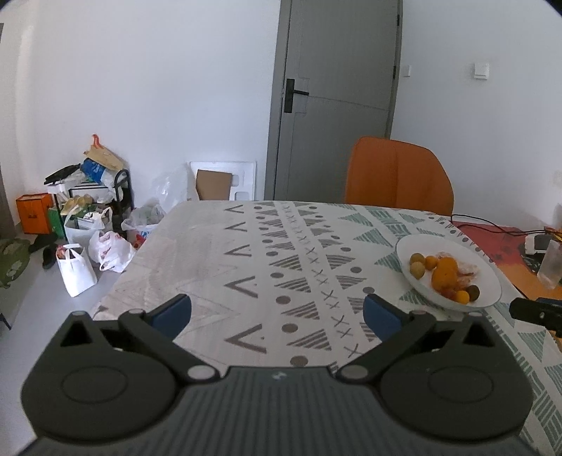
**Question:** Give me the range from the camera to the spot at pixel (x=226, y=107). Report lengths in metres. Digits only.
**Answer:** 1.55

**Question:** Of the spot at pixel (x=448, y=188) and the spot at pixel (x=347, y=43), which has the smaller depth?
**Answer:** spot at pixel (x=448, y=188)

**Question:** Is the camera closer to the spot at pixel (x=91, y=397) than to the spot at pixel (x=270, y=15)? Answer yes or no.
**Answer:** yes

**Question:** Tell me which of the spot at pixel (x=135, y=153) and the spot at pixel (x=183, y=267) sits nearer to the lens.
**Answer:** spot at pixel (x=183, y=267)

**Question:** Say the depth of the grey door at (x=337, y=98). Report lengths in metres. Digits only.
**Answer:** 1.59

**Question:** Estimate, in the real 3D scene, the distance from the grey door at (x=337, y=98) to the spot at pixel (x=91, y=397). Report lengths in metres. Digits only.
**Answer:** 1.88

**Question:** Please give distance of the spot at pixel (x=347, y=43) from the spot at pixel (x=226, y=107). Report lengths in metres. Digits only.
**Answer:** 0.95

